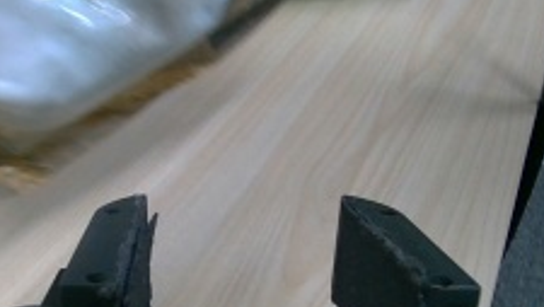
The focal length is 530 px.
is the camera less than 3 cm away from the spot at pixel (90, 259)
Yes or no?
no
Do you think the spot at pixel (542, 78) or the spot at pixel (325, 230) is closer to the camera? Reply in plain English.
the spot at pixel (325, 230)
Which object, the spot at pixel (346, 296) or the spot at pixel (293, 32), has more distance to the camera? Reply in plain English.
The spot at pixel (293, 32), by depth.
Give me the depth of the spot at pixel (441, 117). Roughly is fine. Reply in plain English.
Roughly 29 cm from the viewpoint.
Tell me the distance from the camera to the spot at pixel (409, 93). Roughly is fine. Reply in plain English.
Estimated at 30 cm.
